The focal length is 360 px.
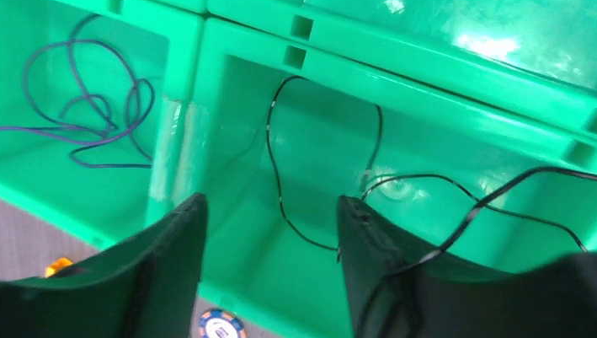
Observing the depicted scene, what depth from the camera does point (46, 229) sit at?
0.31 meters

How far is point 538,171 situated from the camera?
170 mm

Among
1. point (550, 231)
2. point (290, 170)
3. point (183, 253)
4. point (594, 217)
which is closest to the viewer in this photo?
point (183, 253)

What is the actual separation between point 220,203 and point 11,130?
15.8 cm

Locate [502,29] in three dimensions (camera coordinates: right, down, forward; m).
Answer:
(0.092, -0.063, 0.165)

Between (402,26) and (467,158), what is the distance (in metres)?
0.07

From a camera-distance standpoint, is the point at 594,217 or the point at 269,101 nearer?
the point at 594,217

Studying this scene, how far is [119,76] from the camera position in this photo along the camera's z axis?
0.23 m

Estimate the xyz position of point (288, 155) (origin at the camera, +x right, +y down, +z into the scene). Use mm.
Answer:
(-6, -8, 215)

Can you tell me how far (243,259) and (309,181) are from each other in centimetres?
6.1

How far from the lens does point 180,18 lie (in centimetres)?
12.2

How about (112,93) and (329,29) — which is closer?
(329,29)

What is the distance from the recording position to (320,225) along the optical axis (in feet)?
0.73

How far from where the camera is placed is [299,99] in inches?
7.95

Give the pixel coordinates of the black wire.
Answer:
(274, 164)

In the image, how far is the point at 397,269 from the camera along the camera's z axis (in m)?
0.08

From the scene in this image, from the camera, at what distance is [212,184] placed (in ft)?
0.53

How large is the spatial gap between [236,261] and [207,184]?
4.8cm
